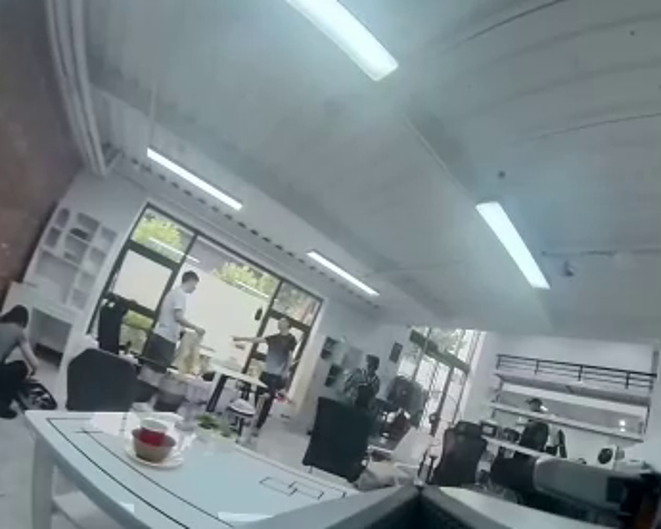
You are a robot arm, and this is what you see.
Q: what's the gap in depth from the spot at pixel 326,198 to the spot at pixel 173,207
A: 1.45 m farther.
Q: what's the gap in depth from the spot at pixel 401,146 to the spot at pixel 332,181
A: 0.79 m farther.
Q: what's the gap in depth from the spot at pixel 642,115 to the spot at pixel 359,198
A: 2.09 m farther.
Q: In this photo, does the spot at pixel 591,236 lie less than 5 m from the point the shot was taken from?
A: yes
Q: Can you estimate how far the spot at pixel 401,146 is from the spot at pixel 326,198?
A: Somewhere around 1.26 m.
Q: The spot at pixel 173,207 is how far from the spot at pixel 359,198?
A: Around 3.29 m.
